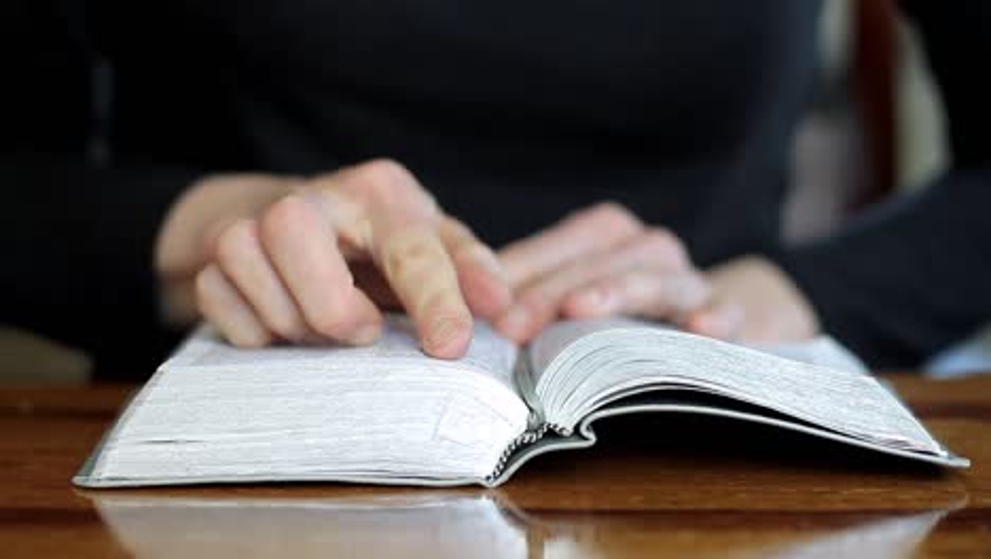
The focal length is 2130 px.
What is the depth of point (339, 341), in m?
0.739
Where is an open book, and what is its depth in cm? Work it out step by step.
Position in the image: (475, 405)
Opposite edges: (106, 437), (881, 386)
Size in the image = sqrt((881 - 106)^2 + (437 - 386)^2) = 777 px
Physical size ≈ 24.5 cm
Depth = focal length * physical size / size in the image = 2130 * 24.5 / 777 = 67.2 cm
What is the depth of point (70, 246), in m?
0.965
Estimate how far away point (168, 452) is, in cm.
66.4
